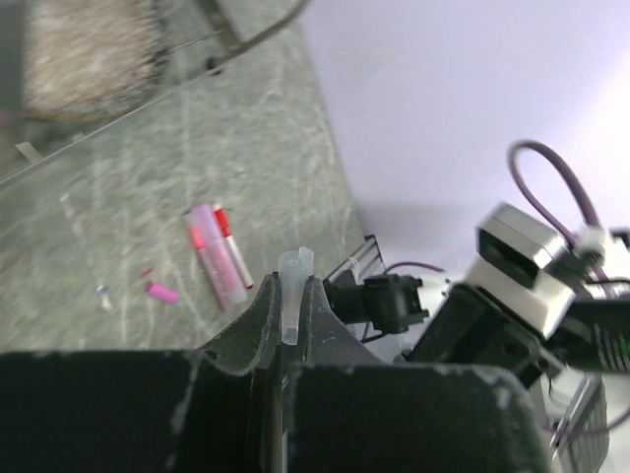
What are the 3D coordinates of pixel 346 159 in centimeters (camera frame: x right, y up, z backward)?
(7.4, 17.8, -86.0)

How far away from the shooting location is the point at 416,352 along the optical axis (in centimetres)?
24.5

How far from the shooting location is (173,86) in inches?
17.21

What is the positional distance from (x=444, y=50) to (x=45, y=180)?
0.71 meters

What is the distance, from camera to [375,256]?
34.46 inches

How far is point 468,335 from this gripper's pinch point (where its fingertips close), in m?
0.14

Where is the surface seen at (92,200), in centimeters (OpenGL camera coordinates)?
(-18.9, 3.3, -32.6)

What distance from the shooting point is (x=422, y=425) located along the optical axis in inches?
1.18

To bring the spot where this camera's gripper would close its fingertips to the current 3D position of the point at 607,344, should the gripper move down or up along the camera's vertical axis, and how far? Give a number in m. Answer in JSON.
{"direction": "down", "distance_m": 0.053}

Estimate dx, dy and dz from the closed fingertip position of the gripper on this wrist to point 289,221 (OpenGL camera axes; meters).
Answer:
(-0.031, 0.045, -0.449)

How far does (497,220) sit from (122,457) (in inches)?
8.96

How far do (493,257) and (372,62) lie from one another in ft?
2.22

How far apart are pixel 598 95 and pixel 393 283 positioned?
0.49 metres

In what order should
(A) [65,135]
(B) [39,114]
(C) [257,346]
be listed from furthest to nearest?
1. (A) [65,135]
2. (B) [39,114]
3. (C) [257,346]

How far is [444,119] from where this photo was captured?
76.6 cm

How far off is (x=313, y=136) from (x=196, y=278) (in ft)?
1.37

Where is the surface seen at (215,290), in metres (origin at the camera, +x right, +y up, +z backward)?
(-0.109, -0.056, -0.425)

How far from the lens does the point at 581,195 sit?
0.24m

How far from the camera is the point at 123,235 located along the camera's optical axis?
13.60 inches

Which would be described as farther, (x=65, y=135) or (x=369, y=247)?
(x=369, y=247)

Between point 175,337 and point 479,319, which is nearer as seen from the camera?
point 479,319

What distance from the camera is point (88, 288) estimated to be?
0.31 metres

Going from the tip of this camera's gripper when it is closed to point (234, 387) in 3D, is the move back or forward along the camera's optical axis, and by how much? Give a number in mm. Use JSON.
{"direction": "back", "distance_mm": 105}

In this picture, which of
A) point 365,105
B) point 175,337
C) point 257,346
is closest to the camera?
point 257,346

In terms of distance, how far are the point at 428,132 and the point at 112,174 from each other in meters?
0.62

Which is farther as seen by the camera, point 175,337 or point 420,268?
point 420,268

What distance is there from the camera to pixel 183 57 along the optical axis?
0.46 m
